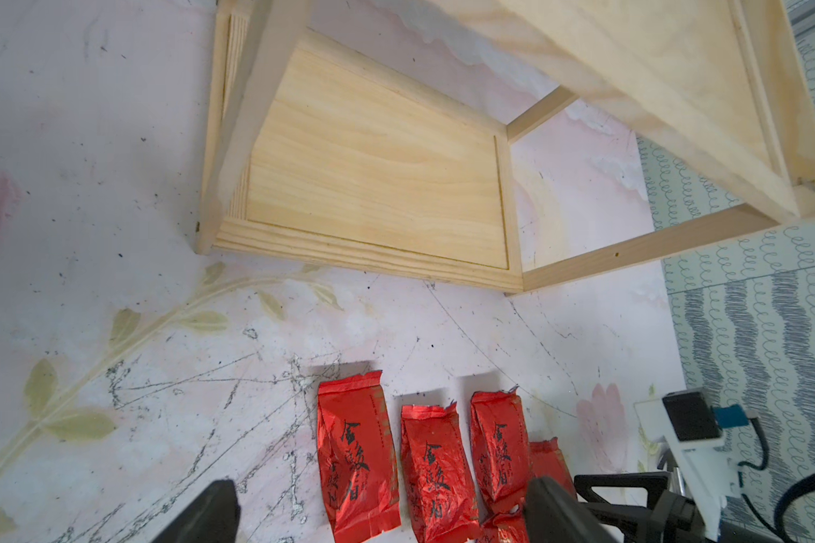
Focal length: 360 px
i wonder if the red tea bag near (354, 433) is wider than 4 centimeters
Answer yes or no.
yes
What's the range from the camera to the red foil sachet near (501, 454), in cm?
31.3
